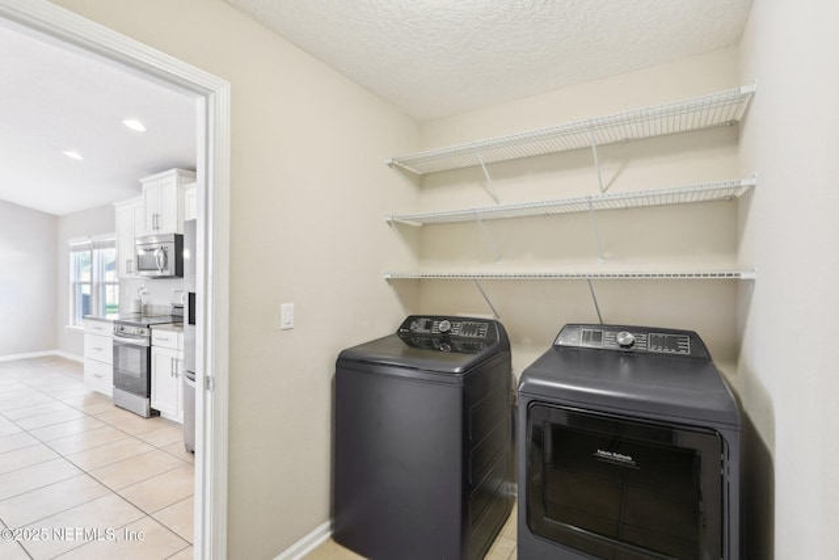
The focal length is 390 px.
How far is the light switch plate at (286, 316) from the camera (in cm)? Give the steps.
Endpoints: (286, 302), (286, 330)
Physical span ≈ 12.3 cm
Span in pixels = 330 - 302 = 28 px
Distance = focal length × physical span / span in pixels = 390 × 12.3 / 28 = 171.3 cm
